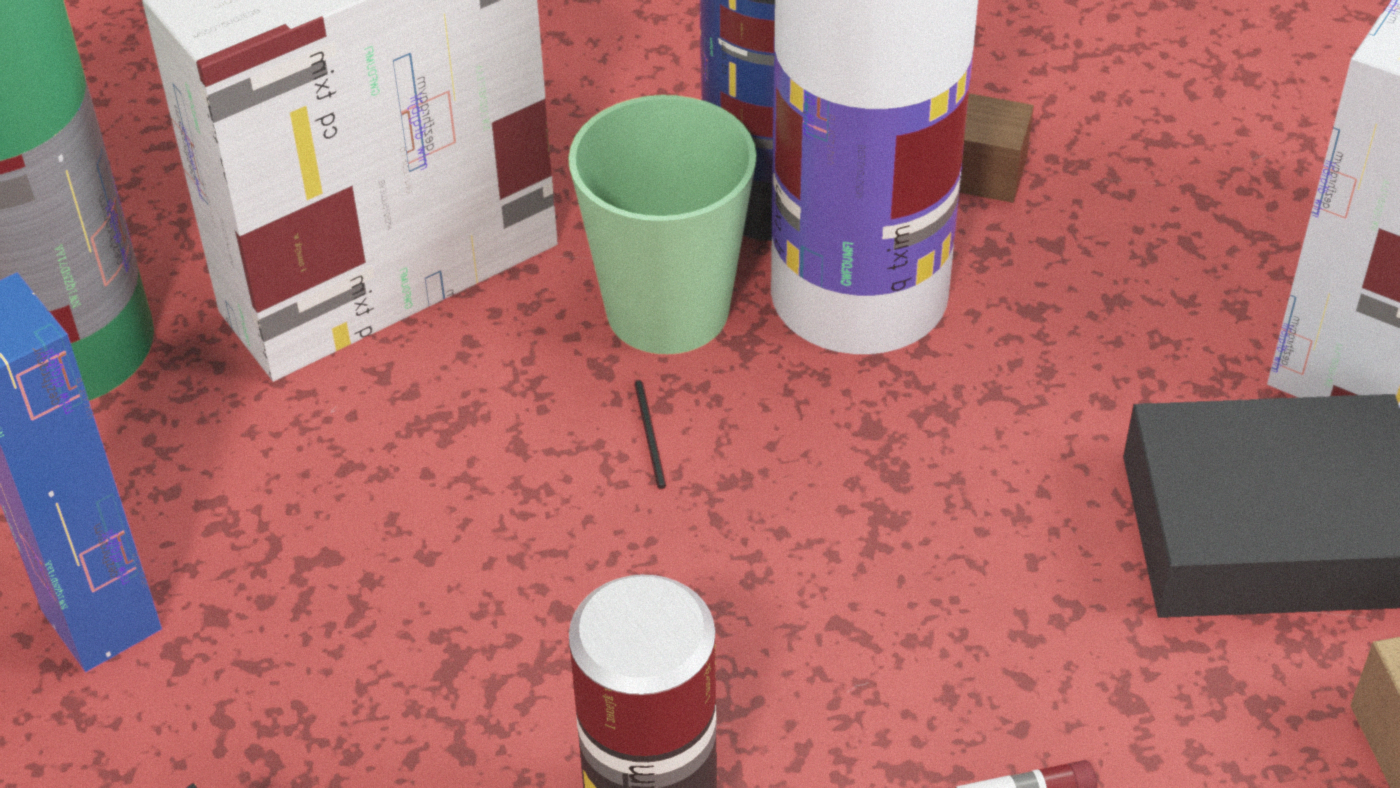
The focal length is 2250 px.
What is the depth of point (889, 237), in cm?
102.9
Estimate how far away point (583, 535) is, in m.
1.01
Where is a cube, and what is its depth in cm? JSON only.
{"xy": [995, 147], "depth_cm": 113.2}
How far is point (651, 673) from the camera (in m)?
0.80
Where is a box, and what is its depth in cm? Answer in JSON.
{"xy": [64, 490], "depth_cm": 89.1}
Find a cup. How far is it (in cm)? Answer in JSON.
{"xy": [672, 256], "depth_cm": 102.6}
